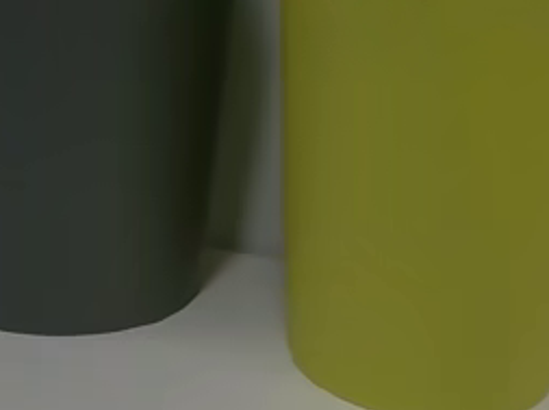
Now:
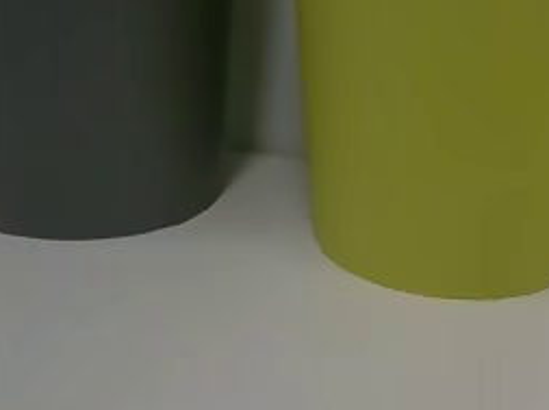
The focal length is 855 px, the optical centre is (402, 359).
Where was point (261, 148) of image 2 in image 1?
[242, 247]
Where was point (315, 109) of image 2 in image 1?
[297, 225]
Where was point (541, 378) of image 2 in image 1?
out of view
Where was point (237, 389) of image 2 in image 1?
out of view
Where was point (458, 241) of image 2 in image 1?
[432, 365]
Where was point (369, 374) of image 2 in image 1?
out of view
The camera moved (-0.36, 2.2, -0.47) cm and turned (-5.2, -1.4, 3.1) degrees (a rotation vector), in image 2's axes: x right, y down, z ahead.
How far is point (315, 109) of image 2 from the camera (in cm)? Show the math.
Match in image 1: (297, 225)
Lens distortion: small
Without the rotation = (297, 225) rotated by (5.2, 1.4, -3.1) degrees = (307, 150)
Shift in y = 150 - 109 = 41 px
Pixels from centre = 150 - 359 = -209 px
Depth = (focal length * move down - pixels from centre * move ahead) / shift = (855 * 2.2 - (-209) * (-0.47)) / 41 = (1881 - 98.23) / 41 = 1782.77 / 41 = 43.5 cm
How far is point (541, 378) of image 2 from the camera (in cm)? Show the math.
Match in image 1: out of view, so can't triangulate
Depth ~ 38.4 cm
